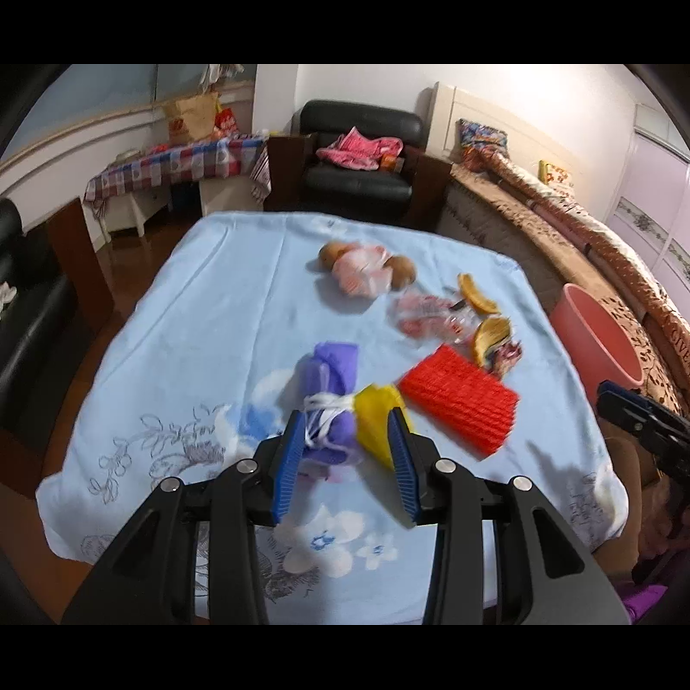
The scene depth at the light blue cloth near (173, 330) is 206 mm.
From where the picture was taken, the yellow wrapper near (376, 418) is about 158 mm away.
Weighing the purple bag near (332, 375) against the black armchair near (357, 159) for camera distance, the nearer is the purple bag.
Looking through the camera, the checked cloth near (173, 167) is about 947 mm away.
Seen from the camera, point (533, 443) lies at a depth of 180 mm.
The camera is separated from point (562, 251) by 554 mm.
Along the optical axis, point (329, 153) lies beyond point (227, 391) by 969 mm.
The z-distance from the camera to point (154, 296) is 223 mm.
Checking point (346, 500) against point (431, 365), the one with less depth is point (346, 500).
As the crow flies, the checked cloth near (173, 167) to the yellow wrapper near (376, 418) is 1598 mm.
